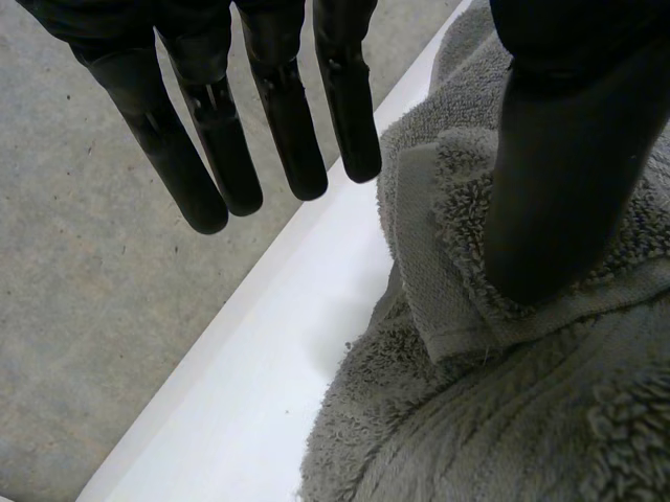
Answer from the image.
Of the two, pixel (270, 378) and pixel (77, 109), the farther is pixel (77, 109).
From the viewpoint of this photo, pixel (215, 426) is 11.6 in away.
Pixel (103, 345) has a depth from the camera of 21.0 in.
